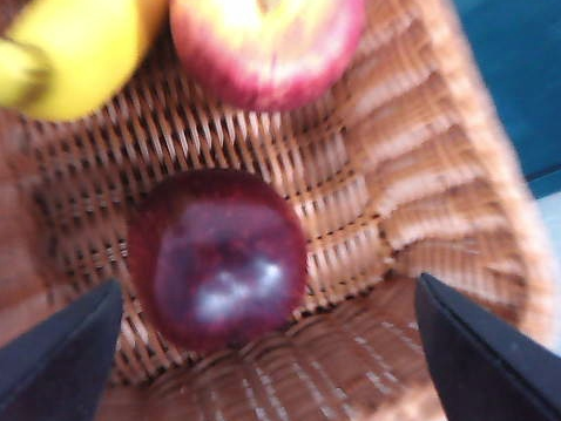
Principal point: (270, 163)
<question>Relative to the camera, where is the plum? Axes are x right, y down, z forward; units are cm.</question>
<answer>(-1.6, 2.9, 16.2)</answer>
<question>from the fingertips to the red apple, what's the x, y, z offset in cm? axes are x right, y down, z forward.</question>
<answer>(-0.1, -8.2, 5.2)</answer>
